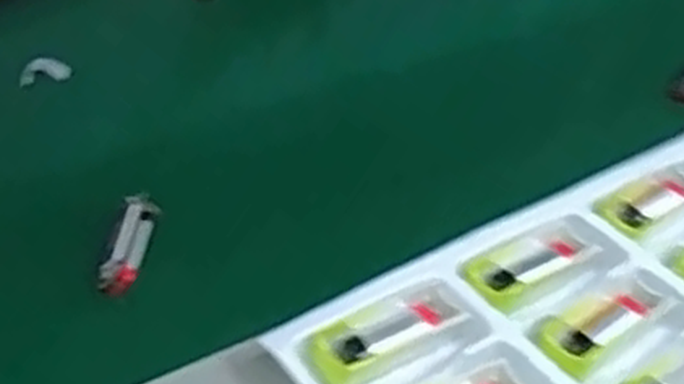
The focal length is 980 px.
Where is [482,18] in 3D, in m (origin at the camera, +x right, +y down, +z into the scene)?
(0.163, -0.204, 1.174)

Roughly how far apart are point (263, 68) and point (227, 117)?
2.39 inches

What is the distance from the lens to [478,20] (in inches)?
46.08

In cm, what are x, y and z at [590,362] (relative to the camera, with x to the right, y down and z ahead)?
(12.3, 8.5, 51.3)

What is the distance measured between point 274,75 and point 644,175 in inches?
17.36

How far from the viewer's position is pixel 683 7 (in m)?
1.415

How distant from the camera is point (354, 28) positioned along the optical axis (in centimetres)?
102.7

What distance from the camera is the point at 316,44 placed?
99.7 cm

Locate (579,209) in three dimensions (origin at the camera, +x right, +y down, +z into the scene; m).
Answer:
(0.138, 0.010, 0.602)

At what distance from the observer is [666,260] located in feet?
1.926

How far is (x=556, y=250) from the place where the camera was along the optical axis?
572 mm

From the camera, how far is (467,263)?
0.549 m

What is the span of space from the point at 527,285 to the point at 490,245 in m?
0.032

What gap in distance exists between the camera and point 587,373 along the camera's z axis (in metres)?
0.509

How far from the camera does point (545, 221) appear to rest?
1.927 ft

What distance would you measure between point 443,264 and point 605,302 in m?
0.088
